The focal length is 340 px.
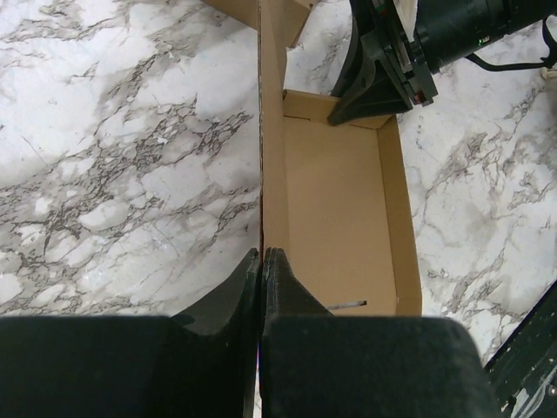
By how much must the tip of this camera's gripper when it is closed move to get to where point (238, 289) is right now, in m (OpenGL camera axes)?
(-0.005, -0.003, 0.054)

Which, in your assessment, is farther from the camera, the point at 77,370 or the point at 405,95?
the point at 405,95

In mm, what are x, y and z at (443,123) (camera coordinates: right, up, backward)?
(199, 111, -417)

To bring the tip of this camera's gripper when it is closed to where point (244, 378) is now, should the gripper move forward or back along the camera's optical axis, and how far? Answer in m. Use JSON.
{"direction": "back", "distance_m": 0.079}

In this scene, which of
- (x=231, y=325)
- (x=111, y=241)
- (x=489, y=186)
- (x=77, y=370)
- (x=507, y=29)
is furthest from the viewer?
(x=489, y=186)

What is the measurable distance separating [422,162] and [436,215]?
64 mm

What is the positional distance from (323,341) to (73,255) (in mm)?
306

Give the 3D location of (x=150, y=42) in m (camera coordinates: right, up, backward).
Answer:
(-0.125, 0.164, -0.324)

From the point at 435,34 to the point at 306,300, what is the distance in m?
0.238

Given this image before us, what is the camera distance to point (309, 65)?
0.372m

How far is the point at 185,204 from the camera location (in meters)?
0.313

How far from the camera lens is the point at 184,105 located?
32.5 centimetres

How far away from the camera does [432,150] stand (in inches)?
15.98

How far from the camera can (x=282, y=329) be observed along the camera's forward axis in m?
0.033

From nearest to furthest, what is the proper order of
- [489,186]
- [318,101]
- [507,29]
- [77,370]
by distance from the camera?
1. [77,370]
2. [507,29]
3. [318,101]
4. [489,186]

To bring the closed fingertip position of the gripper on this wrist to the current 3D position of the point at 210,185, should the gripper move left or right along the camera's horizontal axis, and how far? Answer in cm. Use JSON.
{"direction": "left", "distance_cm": 6.0}

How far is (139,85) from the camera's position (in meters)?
0.315

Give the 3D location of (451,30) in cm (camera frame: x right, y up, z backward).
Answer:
(12.0, 12.9, -23.8)

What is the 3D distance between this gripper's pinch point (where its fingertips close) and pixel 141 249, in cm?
18.7

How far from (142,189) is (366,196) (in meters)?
0.217

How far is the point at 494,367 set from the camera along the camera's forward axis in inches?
15.35

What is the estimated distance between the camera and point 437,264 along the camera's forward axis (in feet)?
1.263

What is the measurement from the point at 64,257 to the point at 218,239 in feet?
0.416

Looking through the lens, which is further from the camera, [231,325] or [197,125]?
[197,125]

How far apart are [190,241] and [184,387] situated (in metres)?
0.279

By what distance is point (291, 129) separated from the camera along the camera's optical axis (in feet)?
1.095

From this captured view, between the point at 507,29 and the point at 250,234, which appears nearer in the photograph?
the point at 507,29
